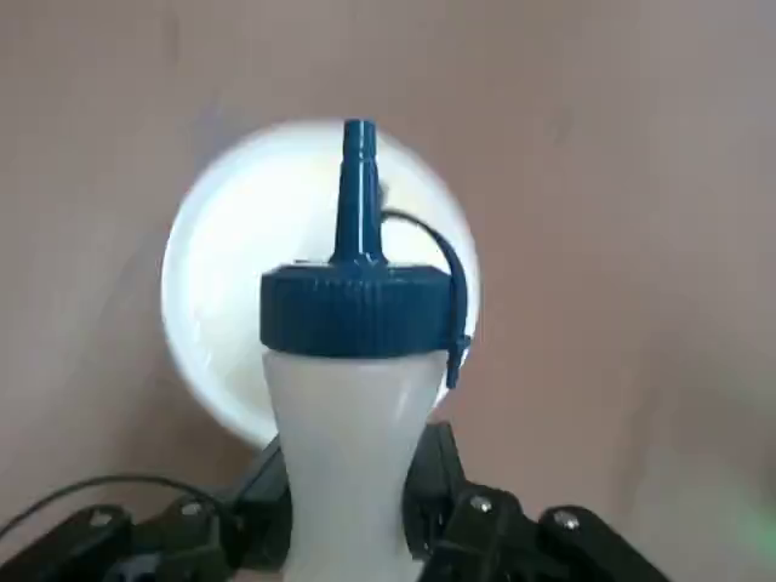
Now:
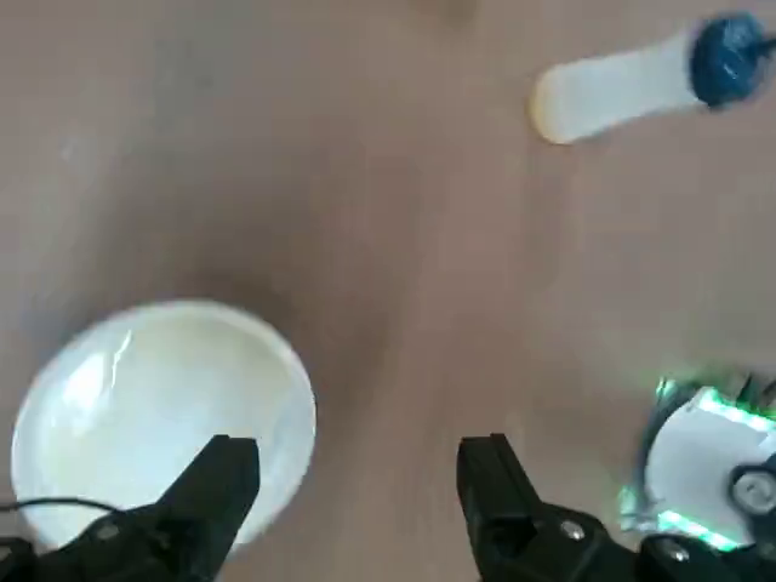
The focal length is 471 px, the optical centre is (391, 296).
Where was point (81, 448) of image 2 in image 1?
[231, 265]
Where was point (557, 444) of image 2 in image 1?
[709, 423]
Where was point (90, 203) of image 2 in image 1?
[279, 20]
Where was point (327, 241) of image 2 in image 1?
[490, 122]
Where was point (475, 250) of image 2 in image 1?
[624, 173]
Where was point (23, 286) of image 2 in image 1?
[204, 82]
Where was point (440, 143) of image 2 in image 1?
[592, 58]
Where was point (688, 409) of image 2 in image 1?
out of view
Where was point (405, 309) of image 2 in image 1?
[559, 215]
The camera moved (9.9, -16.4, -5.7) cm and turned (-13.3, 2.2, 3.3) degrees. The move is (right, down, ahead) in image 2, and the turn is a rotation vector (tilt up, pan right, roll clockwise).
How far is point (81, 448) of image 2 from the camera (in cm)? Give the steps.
Match in image 1: (231, 265)
Lens distortion: small
With the camera's turn undone = (231, 265) rotated by (13.3, -2.2, -3.3) degrees = (198, 161)
Disparity in y = 161 - 448 = -287 px
Pixels from centre = 161 - 296 = -135 px
Depth = (focal length * move down - pixels from centre * move ahead) / disparity = (471 * (-16.4) - (-135) * (-5.7)) / (-287) = (-7724.4 - 769.5) / (-287) = -8493.9 / (-287) = 29.6 cm
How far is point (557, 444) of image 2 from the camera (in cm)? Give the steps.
Match in image 1: (709, 423)
Lens distortion: small
With the camera's turn undone = (709, 423) rotated by (13.3, -2.2, -3.3) degrees = (678, 292)
Disparity in y = 292 - 444 = -152 px
Pixels from centre = 292 - 296 = -4 px
Depth = (focal length * move down - pixels from centre * move ahead) / disparity = (471 * (-16.4) - (-4) * (-5.7)) / (-152) = (-7724.4 - 22.8) / (-152) = -7747.2 / (-152) = 51.0 cm
